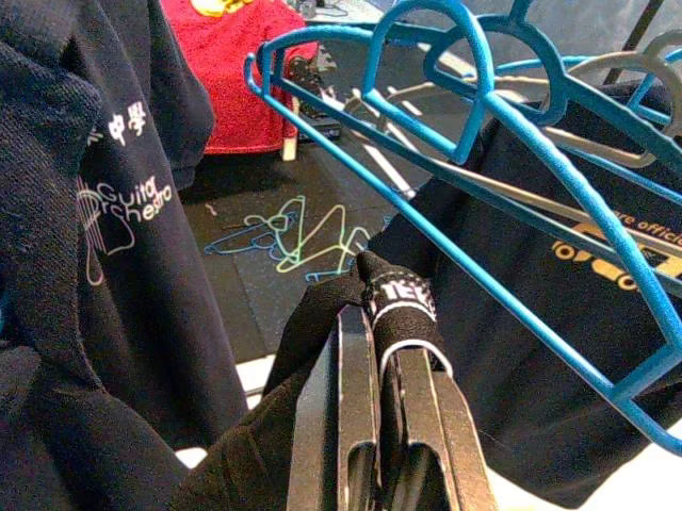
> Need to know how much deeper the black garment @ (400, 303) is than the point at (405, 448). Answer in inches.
Around 1.3 in
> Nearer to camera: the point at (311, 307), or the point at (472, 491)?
The point at (472, 491)
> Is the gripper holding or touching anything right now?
Yes, there is black fabric with white lettering at the tips of its jaws.
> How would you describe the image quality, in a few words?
Grainy, with bright blown-out patches
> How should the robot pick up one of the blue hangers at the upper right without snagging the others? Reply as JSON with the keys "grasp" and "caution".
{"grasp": "close the jaws on one accessible bar of a single hanger", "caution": "lift slowly, because the hangers overlap and may catch on each other"}
